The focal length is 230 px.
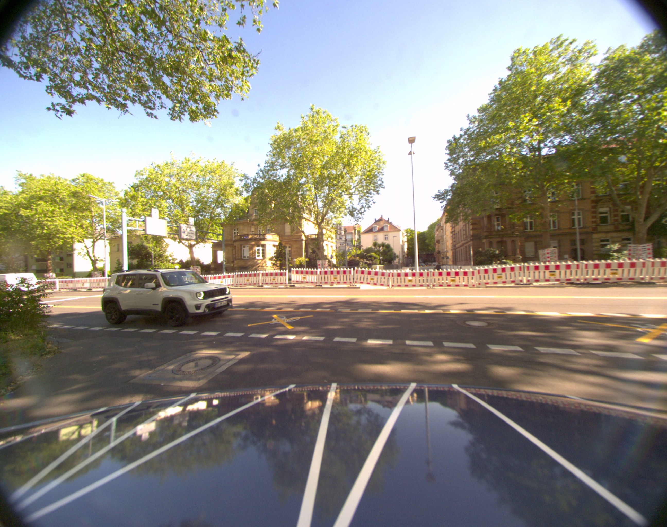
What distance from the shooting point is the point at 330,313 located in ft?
26.4

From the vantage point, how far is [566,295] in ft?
31.4

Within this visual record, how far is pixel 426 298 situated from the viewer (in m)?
10.4

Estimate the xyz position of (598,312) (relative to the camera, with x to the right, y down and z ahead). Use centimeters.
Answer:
(752, 133, 667)

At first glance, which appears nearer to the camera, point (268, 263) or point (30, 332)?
point (30, 332)

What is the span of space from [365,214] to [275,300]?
21500mm

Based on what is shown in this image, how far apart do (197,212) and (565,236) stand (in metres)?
48.0

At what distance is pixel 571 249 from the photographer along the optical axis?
99.5 ft

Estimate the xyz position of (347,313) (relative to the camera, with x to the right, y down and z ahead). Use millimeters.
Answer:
(427, 1607, 7995)

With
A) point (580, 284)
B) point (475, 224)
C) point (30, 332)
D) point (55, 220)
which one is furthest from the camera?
point (55, 220)

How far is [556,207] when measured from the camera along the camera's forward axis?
30.5 meters

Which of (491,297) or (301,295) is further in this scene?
(301,295)

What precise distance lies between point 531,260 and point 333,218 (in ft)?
88.7

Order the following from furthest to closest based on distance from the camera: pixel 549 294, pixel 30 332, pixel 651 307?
pixel 549 294
pixel 651 307
pixel 30 332

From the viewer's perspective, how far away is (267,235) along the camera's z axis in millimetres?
38897

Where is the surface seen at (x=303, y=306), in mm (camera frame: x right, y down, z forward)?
(-1244, 1632, 9425)

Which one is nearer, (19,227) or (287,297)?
(287,297)

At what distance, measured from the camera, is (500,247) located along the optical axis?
31546mm

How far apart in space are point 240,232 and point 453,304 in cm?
4249

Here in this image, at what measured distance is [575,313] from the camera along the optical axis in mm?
6711

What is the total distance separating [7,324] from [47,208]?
44.0 meters

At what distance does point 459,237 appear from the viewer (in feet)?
146

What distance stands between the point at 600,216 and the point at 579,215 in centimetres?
753
